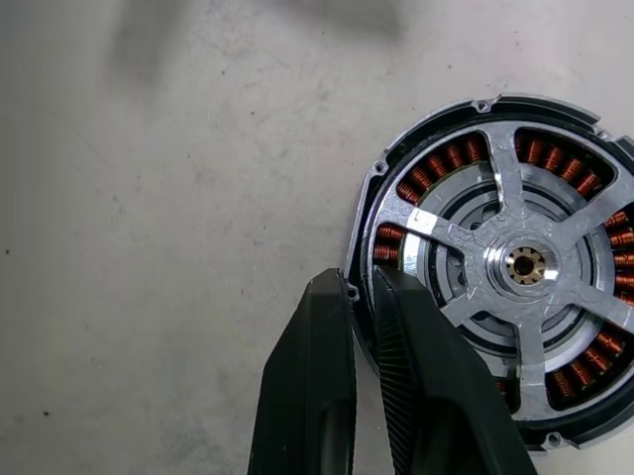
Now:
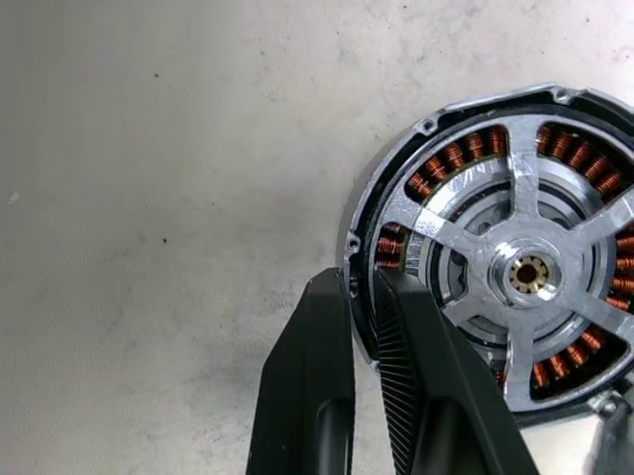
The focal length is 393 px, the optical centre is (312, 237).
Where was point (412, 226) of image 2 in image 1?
moved
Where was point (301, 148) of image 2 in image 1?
[198, 258]
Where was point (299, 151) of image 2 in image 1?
[196, 261]
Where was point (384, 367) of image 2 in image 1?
on the gripper
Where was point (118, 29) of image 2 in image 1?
out of view
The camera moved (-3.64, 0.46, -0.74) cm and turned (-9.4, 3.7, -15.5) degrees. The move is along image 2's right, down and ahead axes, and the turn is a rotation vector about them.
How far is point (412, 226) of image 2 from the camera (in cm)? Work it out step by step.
Same point in image 1: it moved, so can't triangulate
Estimated depth ≈ 10.8 cm
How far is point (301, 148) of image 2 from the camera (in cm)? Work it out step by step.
Same point in image 1: (198, 258)
Lens distortion: small
With the camera's turn undone = (198, 258) rotated by (9.4, -3.7, 15.5) degrees = (176, 158)
Disparity in x = 176 - 301 = -125 px
Pixels from centre = 176 - 312 = -136 px
Depth = (focal length × move right - pixels from centre × move ahead) / disparity = (393 × (-3.64) - (-136) × (-0.74)) / (-125) = (-1430.52 - 100.64) / (-125) = -1531.16 / (-125) = 12.2 cm
